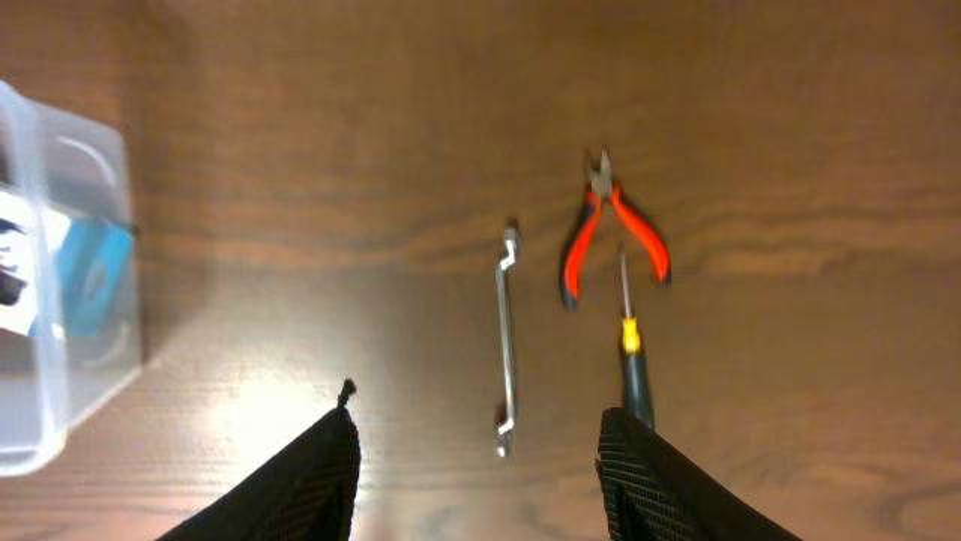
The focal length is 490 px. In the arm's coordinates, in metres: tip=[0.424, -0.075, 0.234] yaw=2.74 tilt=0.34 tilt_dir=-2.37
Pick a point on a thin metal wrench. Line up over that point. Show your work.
Thin metal wrench: at (512, 235)
Spot straight below the gripper: (428, 277)
Offset right in the image ≈ 0.058 m
Offset up in the image ≈ 0.029 m
Image right, in the arm's axes = (cos(yaw), sin(yaw)) = (cos(2.74), sin(2.74)) = (-0.920, 0.391)
Image up, in the arm's axes = (-sin(yaw), cos(yaw)) = (-0.391, -0.920)
Move = offset right × image right + offset up × image up = 0.058 × (-0.920, 0.391) + 0.029 × (-0.391, -0.920) = (-0.065, -0.004) m
Goal = tip + move = (0.424, -0.075) + (-0.065, -0.004) = (0.359, -0.079) m
Distance to move = √((-0.065)² + (-0.004)²) = 0.065 m
Lined up before the move (within 0.02 m)? 0.065 ≥ 0.02, so no
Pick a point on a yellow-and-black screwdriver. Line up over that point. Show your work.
Yellow-and-black screwdriver: at (632, 343)
Spot straight below the gripper: (428, 277)
Offset right in the image ≈ 0.145 m
Offset up in the image ≈ -0.048 m
Image right, in the arm's axes = (cos(yaw), sin(yaw)) = (cos(2.74), sin(2.74)) = (-0.920, 0.391)
Image up, in the arm's axes = (-sin(yaw), cos(yaw)) = (-0.391, -0.920)
Move = offset right × image right + offset up × image up = 0.145 × (-0.920, 0.391) + (-0.048) × (-0.391, -0.920) = (-0.115, 0.101) m
Goal = tip + move = (0.424, -0.075) + (-0.115, 0.101) = (0.309, 0.026) m
Distance to move = √((-0.115)² + 0.101²) = 0.153 m
Lined up before the move (within 0.02 m)? 0.153 ≥ 0.02, so no
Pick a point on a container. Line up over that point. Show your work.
Container: at (84, 361)
Spot straight below the gripper: (428, 277)
Offset right in the image ≈ -0.228 m
Offset up in the image ≈ -0.054 m
Image right, in the arm's axes = (cos(yaw), sin(yaw)) = (cos(2.74), sin(2.74)) = (-0.920, 0.391)
Image up, in the arm's axes = (-sin(yaw), cos(yaw)) = (-0.391, -0.920)
Move = offset right × image right + offset up × image up = -0.228 × (-0.920, 0.391) + (-0.054) × (-0.391, -0.920) = (0.231, -0.039) m
Goal = tip + move = (0.424, -0.075) + (0.231, -0.039) = (0.655, -0.114) m
Distance to move = √(0.231² + (-0.039)²) = 0.234 m
Lined up before the move (within 0.02 m)? 0.234 ≥ 0.02, so no
